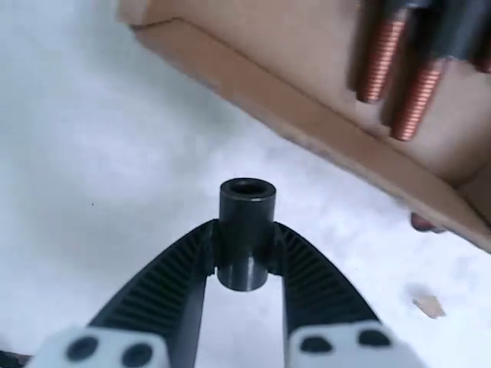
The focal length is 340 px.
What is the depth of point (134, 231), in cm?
18.1
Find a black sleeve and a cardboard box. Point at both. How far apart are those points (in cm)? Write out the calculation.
Black sleeve: at (247, 205), depth: about 11.4 cm
Cardboard box: at (308, 130), depth: about 10.8 cm
Gap in the image plane: about 3.1 cm
Depth gap = 11.4 - 10.8 = 0.6 cm
Straight-line distance = sqrt(gap in the image plane^2 + depth gap^2) = sqrt(3.1^2 + 0.6^2) = 3.2 cm
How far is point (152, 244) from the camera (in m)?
0.186
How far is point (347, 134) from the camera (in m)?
0.127
